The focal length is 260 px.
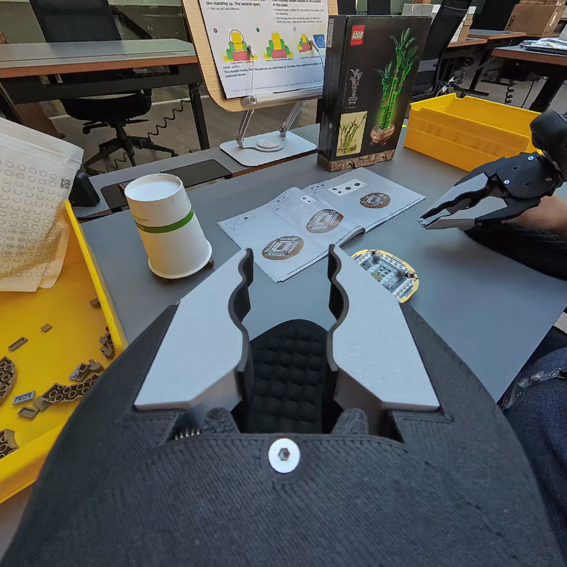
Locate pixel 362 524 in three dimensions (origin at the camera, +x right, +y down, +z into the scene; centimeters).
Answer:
(1.3, 3.8, 4.3)

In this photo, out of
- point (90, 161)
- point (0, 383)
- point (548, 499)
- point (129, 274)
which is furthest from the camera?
point (90, 161)

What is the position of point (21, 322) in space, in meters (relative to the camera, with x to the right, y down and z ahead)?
(-0.311, 0.046, 0.329)

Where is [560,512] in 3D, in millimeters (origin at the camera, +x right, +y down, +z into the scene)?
(218, 178, 205)

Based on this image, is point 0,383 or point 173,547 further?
point 0,383

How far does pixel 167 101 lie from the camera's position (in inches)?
137.92

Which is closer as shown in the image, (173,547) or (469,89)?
(173,547)

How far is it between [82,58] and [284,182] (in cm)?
147.9

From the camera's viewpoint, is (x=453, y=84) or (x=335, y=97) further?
(x=453, y=84)

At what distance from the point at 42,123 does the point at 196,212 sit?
247.4 cm

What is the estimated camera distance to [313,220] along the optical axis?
1.492ft

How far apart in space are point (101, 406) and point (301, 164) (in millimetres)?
650

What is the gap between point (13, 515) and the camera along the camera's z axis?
0.218 m

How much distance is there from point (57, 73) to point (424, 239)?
1.692 meters

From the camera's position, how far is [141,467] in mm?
51

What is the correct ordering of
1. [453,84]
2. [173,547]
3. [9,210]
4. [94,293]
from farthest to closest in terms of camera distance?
[453,84] > [94,293] > [9,210] > [173,547]

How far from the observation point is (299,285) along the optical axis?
37.0 cm

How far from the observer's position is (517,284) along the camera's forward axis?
370 mm

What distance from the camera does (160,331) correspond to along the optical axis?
0.085m

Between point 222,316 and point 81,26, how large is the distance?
2691mm

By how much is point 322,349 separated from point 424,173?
1.779 feet

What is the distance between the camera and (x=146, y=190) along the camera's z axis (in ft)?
0.985

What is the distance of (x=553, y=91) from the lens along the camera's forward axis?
4.108 ft
